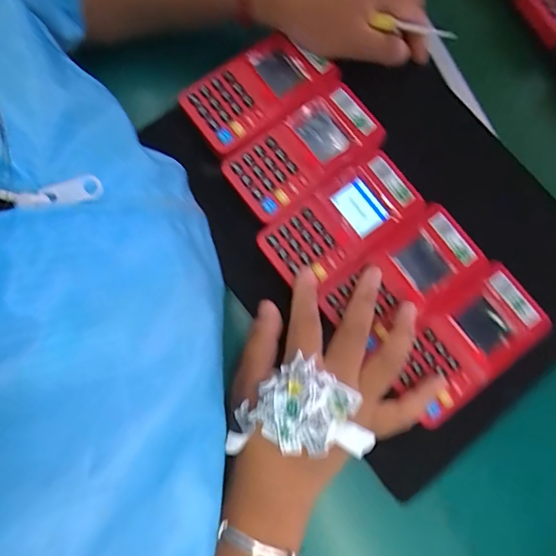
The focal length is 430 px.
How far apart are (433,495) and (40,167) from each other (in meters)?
0.343

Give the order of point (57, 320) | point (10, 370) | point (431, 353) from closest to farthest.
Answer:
point (10, 370) < point (57, 320) < point (431, 353)

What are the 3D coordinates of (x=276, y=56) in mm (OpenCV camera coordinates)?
(-1, -175, 340)

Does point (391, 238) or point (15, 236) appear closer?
point (15, 236)

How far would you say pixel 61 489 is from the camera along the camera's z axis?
0.148 metres

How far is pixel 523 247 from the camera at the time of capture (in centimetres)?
39.3

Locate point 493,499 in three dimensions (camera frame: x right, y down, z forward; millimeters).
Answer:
(166, 170, 329)

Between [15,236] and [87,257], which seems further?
[87,257]

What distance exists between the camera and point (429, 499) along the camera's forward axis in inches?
13.13

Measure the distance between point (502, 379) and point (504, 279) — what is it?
2.82 inches

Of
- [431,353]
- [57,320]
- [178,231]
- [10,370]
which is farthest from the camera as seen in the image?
[431,353]

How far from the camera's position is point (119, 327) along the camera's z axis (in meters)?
0.198

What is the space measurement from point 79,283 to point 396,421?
208 millimetres

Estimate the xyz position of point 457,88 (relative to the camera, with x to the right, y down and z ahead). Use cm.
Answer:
(15.1, -16.0, 36.2)

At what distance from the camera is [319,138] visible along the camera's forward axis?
333 millimetres

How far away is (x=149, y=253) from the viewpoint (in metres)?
0.219

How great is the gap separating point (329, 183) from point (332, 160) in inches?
0.76

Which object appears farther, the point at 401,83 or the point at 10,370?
the point at 401,83

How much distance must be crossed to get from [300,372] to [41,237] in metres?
0.146

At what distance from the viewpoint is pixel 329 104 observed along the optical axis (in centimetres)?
33.7

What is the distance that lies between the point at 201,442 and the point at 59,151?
0.153 metres

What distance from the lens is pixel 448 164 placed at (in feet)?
1.375

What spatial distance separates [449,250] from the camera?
0.314 metres
